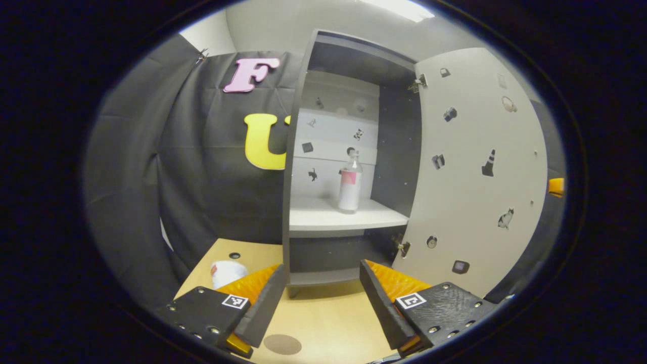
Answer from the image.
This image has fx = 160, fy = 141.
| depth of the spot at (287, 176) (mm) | 317 |
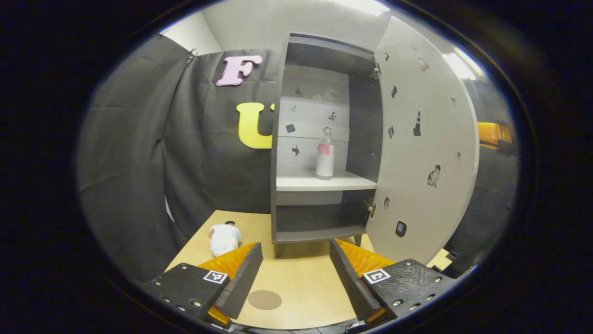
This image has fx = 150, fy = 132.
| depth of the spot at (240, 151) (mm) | 838 |
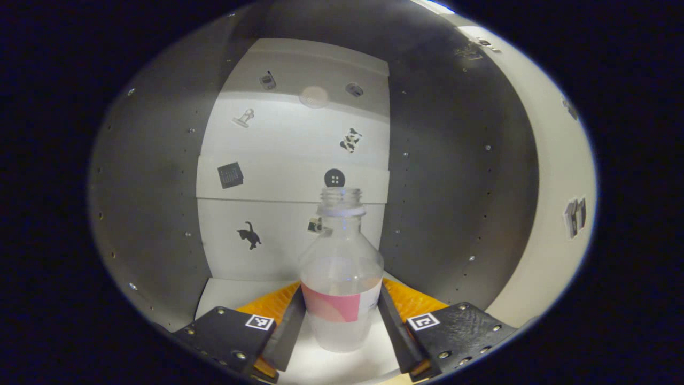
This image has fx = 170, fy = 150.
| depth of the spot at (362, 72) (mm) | 316 |
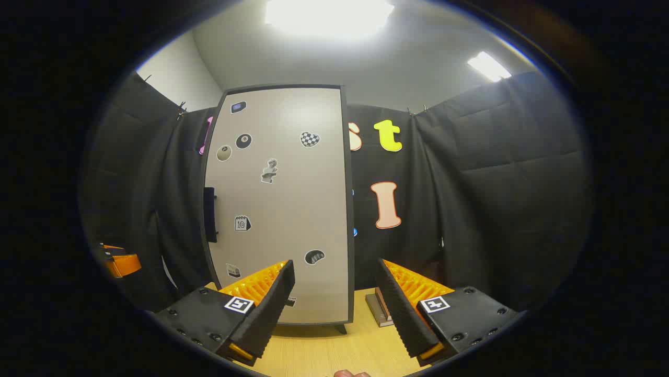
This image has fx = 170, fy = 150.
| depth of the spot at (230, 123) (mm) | 364 |
